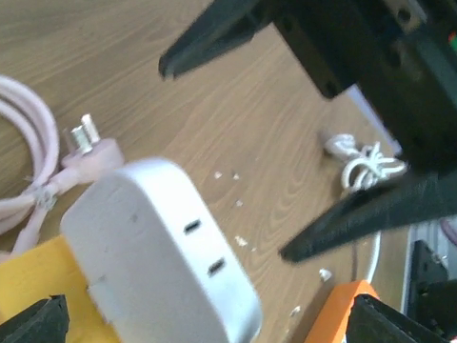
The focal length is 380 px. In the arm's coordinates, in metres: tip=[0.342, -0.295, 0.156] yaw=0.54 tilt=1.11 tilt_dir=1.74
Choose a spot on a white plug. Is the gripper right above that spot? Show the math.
White plug: pixel (169, 283)
Where the gripper would land: (194, 324)
Gap right in the image ≈ -0.006 m
Gap up in the image ≈ 0.011 m
Image right, in the arm's axes = (cos(yaw), sin(yaw)) = (cos(0.54), sin(0.54)) = (0.858, 0.514)
Image up, in the arm's axes = (-sin(yaw), cos(yaw)) = (-0.514, 0.858)
Move = gap right * image right + gap up * image up = -0.006 * (0.858, 0.514) + 0.011 * (-0.514, 0.858) = (-0.011, 0.006) m
Target = tip + move = (0.342, -0.295) + (-0.011, 0.006) = (0.331, -0.289) m
Distance to move = sqrt((-0.011)^2 + 0.006^2) = 0.013 m
Lined up (within 0.02 m)? 0.013 < 0.02, so yes
